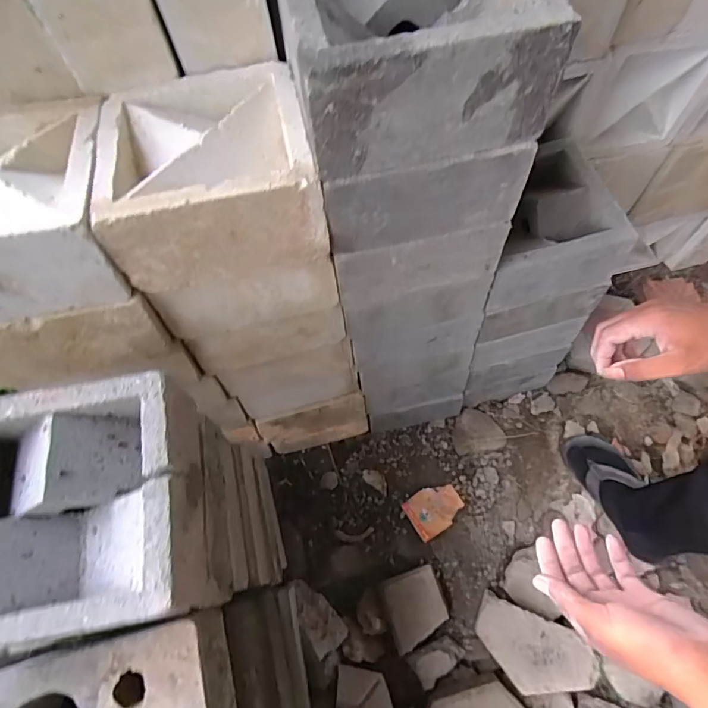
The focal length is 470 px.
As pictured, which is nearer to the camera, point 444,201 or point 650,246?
point 444,201

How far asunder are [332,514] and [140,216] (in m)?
0.720

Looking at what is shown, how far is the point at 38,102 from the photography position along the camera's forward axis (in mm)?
461

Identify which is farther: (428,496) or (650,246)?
(650,246)

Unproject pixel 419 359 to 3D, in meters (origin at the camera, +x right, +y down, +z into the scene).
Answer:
(0.108, 0.009, 0.771)

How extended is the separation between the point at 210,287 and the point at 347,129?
21.6 centimetres

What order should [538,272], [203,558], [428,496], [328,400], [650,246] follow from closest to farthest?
[203,558], [538,272], [328,400], [428,496], [650,246]

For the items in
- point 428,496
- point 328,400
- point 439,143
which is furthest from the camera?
point 428,496

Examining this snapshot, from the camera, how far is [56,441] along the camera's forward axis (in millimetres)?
409

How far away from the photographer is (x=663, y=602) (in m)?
0.377

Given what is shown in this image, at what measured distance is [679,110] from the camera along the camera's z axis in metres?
0.759

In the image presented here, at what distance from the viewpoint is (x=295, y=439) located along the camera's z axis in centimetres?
93.8

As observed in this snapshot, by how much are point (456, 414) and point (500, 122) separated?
718 mm

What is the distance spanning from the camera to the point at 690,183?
913 mm

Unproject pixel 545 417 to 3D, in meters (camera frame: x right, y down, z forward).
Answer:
(0.425, 0.142, 1.034)

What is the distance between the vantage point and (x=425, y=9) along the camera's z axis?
0.398 m

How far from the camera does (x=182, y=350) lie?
1.903 ft

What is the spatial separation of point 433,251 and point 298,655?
0.637 meters

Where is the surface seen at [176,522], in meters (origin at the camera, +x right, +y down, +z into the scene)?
(-0.149, 0.141, 0.391)

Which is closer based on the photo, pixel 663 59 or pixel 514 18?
pixel 514 18

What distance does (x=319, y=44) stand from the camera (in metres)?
0.326

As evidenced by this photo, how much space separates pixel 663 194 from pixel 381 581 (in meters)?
0.939

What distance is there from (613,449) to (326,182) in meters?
0.872
